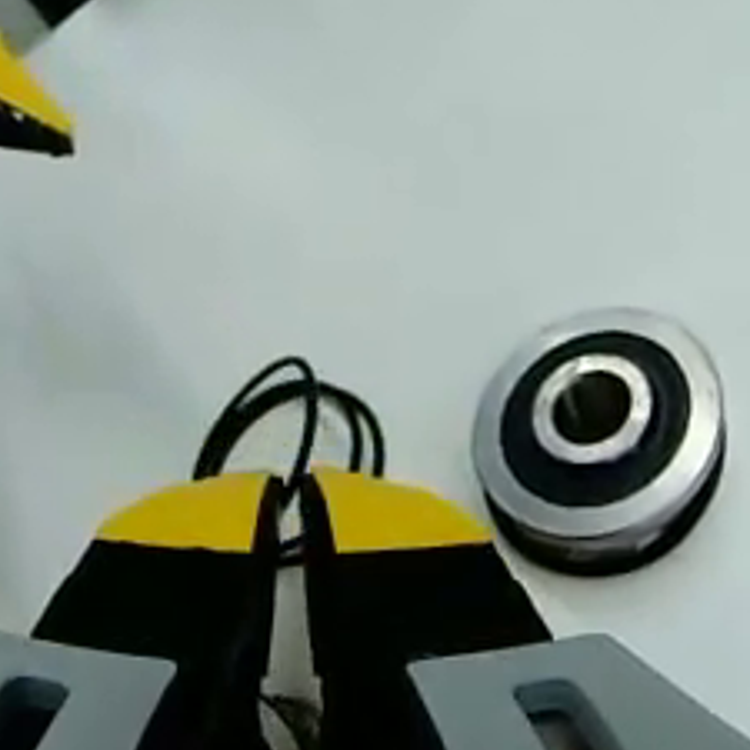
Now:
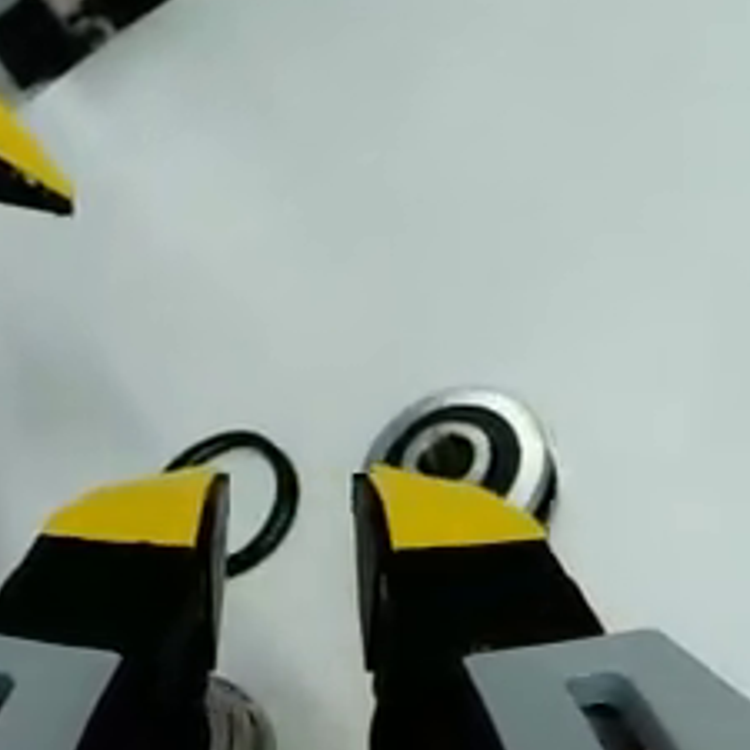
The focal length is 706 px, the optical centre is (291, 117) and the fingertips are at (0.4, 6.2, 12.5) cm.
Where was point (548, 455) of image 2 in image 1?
[717, 389]
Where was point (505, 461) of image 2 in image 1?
[669, 400]
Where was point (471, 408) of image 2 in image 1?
[619, 336]
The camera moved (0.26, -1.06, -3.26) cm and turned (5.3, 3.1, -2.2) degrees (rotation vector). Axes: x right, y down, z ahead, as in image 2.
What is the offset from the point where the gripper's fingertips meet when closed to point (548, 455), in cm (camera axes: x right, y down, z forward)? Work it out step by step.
In image 1: (717, 389)
Lens distortion: too large to triangulate
Estimated depth ≈ 13.2 cm
Right of the camera ≈ 5.5 cm
Down from the camera ≈ 7.2 cm
Offset = (right, down, depth) - fingertips = (5.5, 7.2, 13.2) - (0.4, 6.2, 12.5) = (5.1, 1.0, 0.7) cm
Between the fingers? no
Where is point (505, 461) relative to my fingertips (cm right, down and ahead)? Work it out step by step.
In image 1: (669, 400)
Lens distortion: too large to triangulate
Estimated depth ≈ 13.1 cm
Right of the camera ≈ 4.5 cm
Down from the camera ≈ 7.2 cm
Offset = (right, down, depth) - fingertips = (4.5, 7.2, 13.1) - (0.4, 6.2, 12.5) = (4.1, 1.0, 0.6) cm
Between the fingers? maybe
